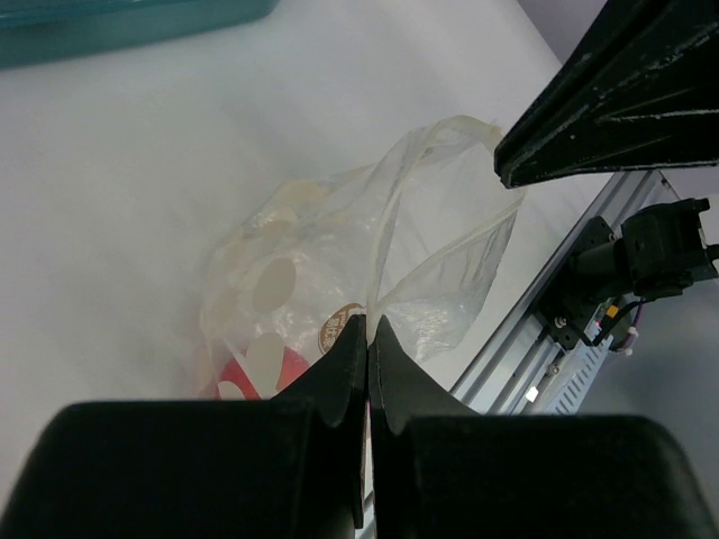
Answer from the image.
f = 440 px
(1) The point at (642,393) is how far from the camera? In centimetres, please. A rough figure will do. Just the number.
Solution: 54
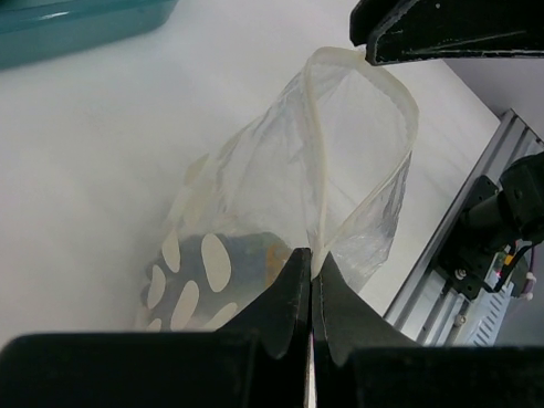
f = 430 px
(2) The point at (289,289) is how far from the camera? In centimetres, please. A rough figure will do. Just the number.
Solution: 11
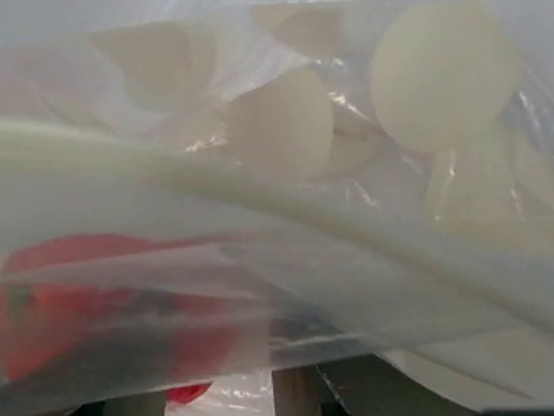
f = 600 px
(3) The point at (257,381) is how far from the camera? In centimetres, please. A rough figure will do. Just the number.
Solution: 20
